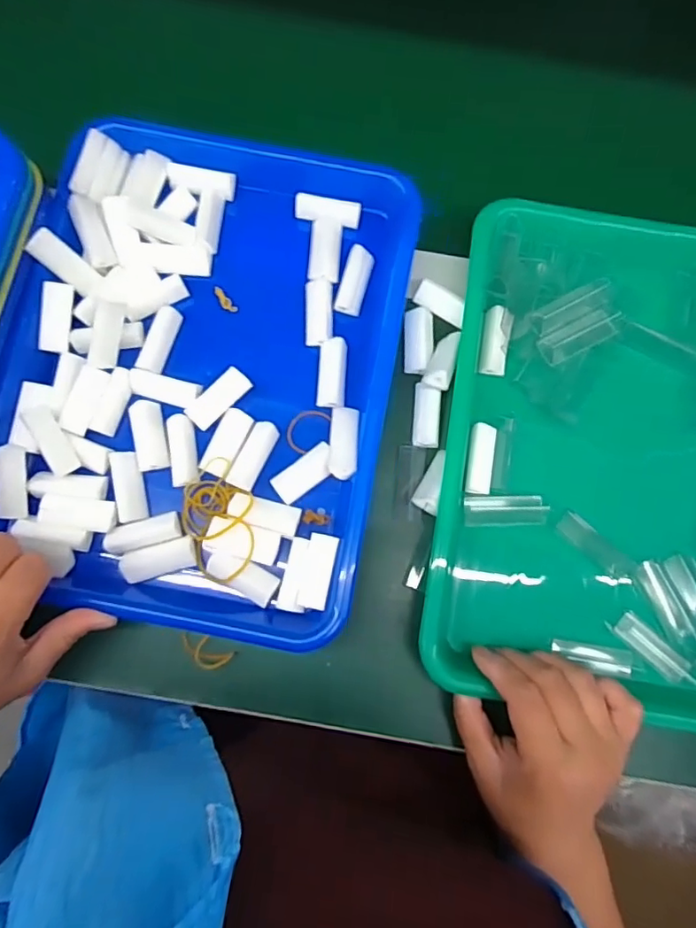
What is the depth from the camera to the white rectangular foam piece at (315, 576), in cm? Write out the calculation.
Edges: (325, 535), (309, 609)
Physical span across the line of sight ~ 4.8 cm
Apparent span = sqrt((325 - 309)**2 + (609 - 535)**2) = 76 px
Focal length ~ 550 px
Distance = focal length * physical span / apparent span = 550 * 4.8 / 76 = 34.7 cm
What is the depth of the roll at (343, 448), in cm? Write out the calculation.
Edges: (344, 407), (341, 480)
Physical span across the line of sight ~ 4.8 cm
Apparent span = sqrt((344 - 341)**2 + (480 - 407)**2) = 73 px
Distance = focal length * physical span / apparent span = 550 * 4.8 / 73 = 36.2 cm
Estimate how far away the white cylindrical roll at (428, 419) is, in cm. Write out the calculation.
Edges: (429, 386), (424, 448)
Physical span across the line of sight ~ 4.3 cm
Apparent span = sqrt((429 - 424)**2 + (448 - 386)**2) = 62 px
Distance = focal length * physical span / apparent span = 550 * 4.3 / 62 = 38.1 cm
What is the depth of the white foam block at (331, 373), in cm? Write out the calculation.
Edges: (334, 337), (329, 408)
Physical span across the line of sight ~ 4.9 cm
Apparent span = sqrt((334 - 329)**2 + (408 - 337)**2) = 71 px
Distance = focal length * physical span / apparent span = 550 * 4.9 / 71 = 38.0 cm
